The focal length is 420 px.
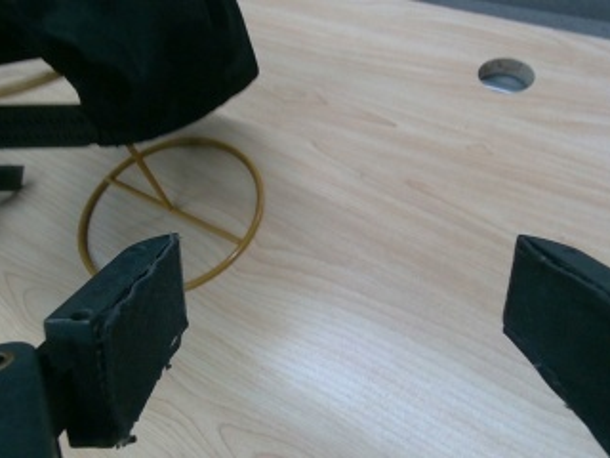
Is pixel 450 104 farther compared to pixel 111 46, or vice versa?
pixel 450 104

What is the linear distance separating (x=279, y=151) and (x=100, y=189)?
16.4cm

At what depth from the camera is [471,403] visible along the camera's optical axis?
0.243 meters

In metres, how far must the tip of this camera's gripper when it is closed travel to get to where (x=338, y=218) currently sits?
0.212

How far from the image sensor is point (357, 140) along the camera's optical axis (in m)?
0.366

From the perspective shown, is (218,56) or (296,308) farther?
(296,308)

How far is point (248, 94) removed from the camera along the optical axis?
42.0 cm

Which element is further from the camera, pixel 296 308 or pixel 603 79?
pixel 603 79

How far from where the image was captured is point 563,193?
0.310 meters

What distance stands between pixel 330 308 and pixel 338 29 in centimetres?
32.8

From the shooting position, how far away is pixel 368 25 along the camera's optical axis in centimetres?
45.7

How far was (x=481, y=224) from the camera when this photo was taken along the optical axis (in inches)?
11.99

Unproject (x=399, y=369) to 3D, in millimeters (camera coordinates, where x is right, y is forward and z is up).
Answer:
(59, 259, -88)

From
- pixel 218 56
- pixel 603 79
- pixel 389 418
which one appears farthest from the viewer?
pixel 603 79

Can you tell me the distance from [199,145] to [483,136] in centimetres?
25.3

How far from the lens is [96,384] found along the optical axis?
6.5 cm

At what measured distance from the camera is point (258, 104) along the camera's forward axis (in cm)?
40.9

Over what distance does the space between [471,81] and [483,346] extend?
25.3 cm

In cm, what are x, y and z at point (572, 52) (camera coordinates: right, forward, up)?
(25.7, 39.1, 16.9)

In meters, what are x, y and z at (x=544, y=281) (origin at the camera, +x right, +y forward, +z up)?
(0.048, 0.082, -0.010)

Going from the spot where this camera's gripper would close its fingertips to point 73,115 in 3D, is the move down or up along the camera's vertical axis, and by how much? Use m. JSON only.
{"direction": "up", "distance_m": 0.053}

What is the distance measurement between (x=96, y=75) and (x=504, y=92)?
13.70 inches

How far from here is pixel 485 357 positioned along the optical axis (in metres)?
0.255

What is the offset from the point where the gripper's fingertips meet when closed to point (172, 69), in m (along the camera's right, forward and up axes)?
(-0.065, 0.061, 0.073)

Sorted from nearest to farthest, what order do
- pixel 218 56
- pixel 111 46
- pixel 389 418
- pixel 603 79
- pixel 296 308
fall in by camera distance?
pixel 111 46, pixel 218 56, pixel 389 418, pixel 296 308, pixel 603 79

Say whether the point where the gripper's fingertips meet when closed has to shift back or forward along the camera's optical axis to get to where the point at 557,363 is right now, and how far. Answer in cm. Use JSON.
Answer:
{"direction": "back", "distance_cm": 3.3}

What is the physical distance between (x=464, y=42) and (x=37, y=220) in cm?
44.2
